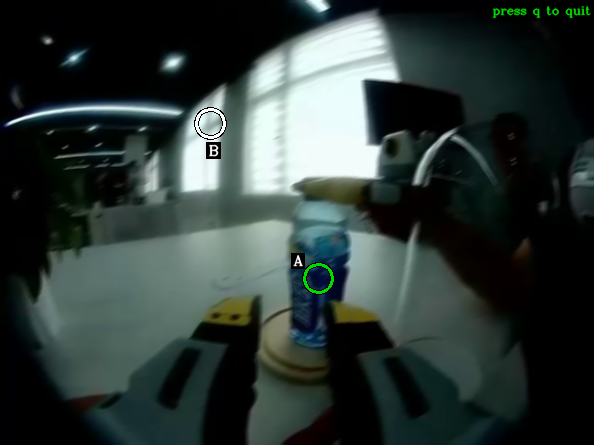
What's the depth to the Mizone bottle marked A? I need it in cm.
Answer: approximately 20 centimeters
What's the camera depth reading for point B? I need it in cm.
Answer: approximately 271 centimeters
